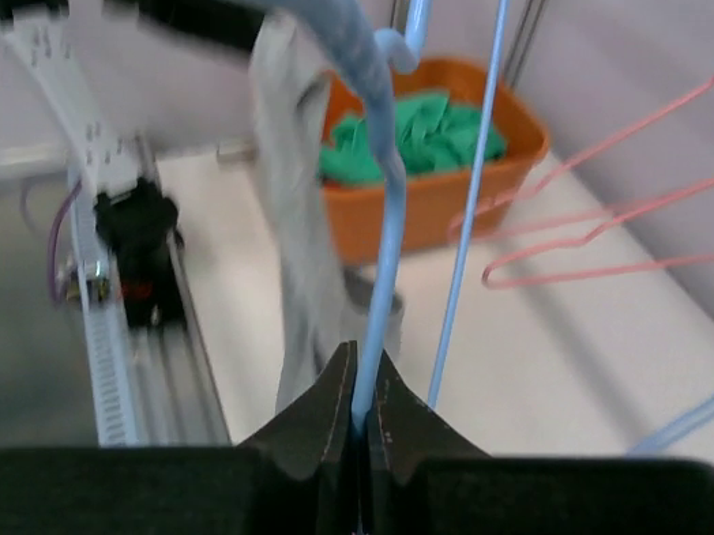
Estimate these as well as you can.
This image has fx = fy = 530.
depth of the point at (147, 228)	60.8 centimeters
the point at (542, 95) depth	104.4 centimeters
distance from the point at (519, 68) to the point at (641, 351)	63.4 centimeters
estimated depth of the point at (78, 42)	76.0 centimeters
